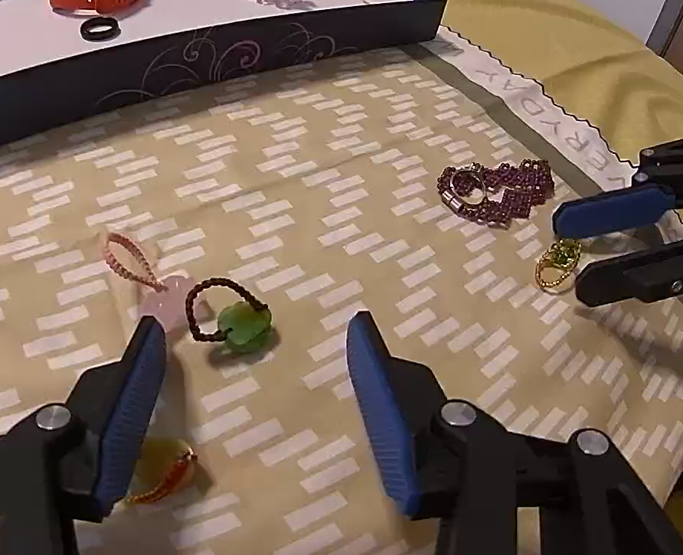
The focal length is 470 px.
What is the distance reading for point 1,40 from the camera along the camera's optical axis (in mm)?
192

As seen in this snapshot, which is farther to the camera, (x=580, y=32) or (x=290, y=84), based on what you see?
(x=580, y=32)

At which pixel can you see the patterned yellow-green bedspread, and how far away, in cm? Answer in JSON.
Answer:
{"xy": [328, 203], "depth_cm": 17.8}

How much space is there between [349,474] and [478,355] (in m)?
0.060

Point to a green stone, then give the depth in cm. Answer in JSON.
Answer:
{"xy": [233, 321], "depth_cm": 13.3}

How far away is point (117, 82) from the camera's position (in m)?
0.170

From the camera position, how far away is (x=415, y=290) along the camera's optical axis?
163mm

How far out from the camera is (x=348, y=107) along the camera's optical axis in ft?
0.721

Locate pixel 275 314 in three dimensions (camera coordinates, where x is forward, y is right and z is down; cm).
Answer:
(14.5, -2.0, 1.1)

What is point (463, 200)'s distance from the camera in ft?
0.642

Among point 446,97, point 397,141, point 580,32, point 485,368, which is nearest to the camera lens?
point 485,368

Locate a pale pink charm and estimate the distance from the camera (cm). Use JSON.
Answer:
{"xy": [137, 268], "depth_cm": 14.1}

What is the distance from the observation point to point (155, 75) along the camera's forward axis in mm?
180

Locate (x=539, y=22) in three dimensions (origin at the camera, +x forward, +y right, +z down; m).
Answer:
(0.380, 0.203, -0.232)

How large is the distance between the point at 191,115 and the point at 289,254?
0.277 ft

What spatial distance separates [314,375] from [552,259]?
0.380ft

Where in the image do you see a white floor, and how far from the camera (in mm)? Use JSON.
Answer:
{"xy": [181, 4], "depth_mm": 249}

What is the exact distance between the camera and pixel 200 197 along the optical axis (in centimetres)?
16.4

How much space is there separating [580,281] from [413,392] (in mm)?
108

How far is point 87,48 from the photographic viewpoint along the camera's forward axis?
0.202 m

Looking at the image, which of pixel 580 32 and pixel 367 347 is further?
pixel 580 32

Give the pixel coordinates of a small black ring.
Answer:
[100,27]
